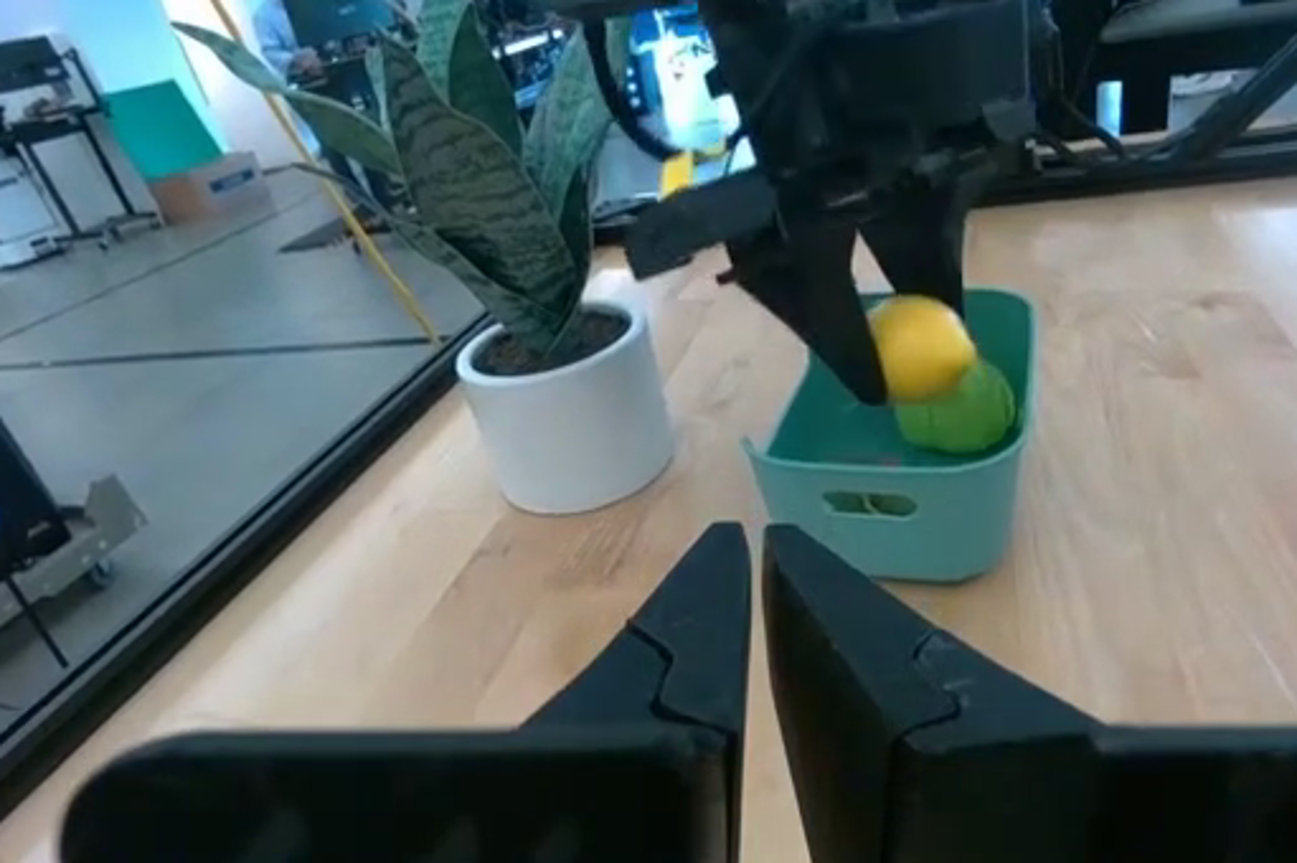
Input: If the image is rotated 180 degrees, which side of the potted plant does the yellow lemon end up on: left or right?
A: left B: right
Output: A: left
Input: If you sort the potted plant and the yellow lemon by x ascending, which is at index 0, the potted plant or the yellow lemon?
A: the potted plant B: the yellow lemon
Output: A: the potted plant
